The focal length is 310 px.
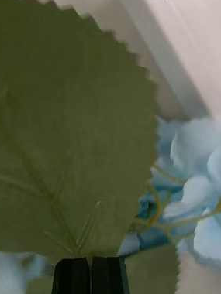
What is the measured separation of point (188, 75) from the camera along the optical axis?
147 millimetres

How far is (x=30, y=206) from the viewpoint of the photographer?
0.104 metres

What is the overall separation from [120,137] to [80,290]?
48 millimetres

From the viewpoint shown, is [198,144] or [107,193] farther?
[198,144]

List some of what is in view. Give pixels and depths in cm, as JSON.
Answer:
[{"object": "blue flower", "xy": [213, 185], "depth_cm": 15.5}]

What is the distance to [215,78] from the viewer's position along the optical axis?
0.187 m

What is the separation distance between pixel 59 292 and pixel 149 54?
14.1cm

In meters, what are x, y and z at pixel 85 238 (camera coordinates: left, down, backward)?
(0.009, 0.032, -0.110)

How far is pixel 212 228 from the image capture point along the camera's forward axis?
165 millimetres

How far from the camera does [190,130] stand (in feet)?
0.491

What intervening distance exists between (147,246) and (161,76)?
9.7cm

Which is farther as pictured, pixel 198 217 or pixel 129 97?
pixel 198 217

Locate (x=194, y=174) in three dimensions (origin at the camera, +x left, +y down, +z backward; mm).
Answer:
(-41, 13, -156)

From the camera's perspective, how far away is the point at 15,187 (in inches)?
3.98

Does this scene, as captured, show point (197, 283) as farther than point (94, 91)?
Yes

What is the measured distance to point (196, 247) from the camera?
0.538ft

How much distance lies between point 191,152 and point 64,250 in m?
0.077

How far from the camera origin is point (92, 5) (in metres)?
0.180
